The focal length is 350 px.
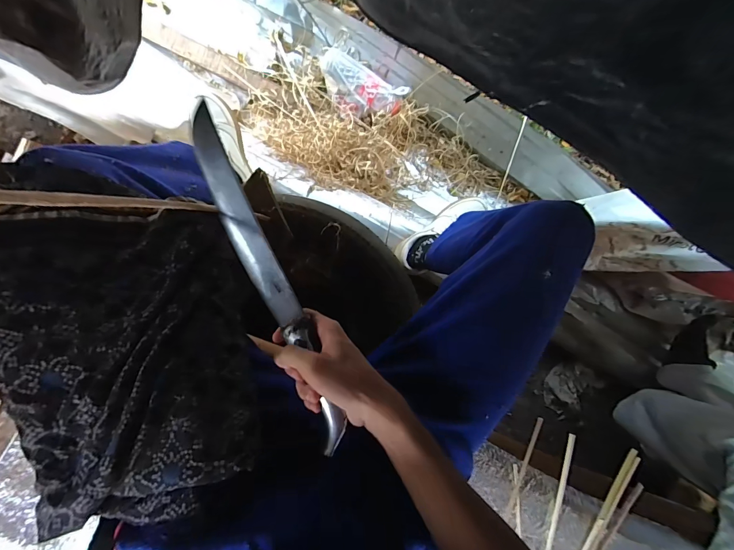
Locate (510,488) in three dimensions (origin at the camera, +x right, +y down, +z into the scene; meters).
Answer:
(0.207, 0.308, 0.504)

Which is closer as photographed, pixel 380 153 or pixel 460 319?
pixel 460 319

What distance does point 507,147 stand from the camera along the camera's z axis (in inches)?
38.06

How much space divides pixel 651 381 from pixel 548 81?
0.885m

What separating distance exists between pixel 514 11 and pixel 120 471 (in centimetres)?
61.3

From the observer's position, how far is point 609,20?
1.213ft

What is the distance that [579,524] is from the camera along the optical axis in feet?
1.660

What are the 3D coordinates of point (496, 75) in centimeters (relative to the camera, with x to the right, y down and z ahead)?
(18.8, -28.9, 50.7)

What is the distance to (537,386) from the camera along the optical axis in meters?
1.039

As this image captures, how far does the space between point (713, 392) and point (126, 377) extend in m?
1.053

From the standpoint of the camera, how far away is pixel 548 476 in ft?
1.683

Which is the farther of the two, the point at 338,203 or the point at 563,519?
the point at 338,203

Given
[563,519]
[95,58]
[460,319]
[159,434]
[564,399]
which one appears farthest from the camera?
[564,399]

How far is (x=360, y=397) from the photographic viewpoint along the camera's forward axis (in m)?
0.306

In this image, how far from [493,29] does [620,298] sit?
0.835 m

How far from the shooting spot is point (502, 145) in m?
0.968

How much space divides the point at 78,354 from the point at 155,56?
2.921ft

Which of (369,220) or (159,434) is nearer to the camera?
(159,434)

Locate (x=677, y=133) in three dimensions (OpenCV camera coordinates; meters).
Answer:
(0.381, -0.173, 0.428)

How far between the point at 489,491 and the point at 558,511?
0.106 m

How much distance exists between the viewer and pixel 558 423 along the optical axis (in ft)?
3.308

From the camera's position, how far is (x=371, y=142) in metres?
0.924

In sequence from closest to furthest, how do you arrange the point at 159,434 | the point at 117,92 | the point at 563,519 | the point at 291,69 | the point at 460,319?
the point at 159,434 → the point at 460,319 → the point at 563,519 → the point at 117,92 → the point at 291,69
